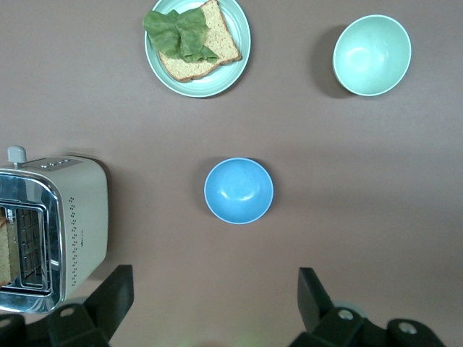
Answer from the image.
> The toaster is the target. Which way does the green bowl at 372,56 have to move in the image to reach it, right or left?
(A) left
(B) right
A
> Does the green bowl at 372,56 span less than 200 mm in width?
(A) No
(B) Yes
B
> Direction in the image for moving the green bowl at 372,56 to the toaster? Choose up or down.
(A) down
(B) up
A
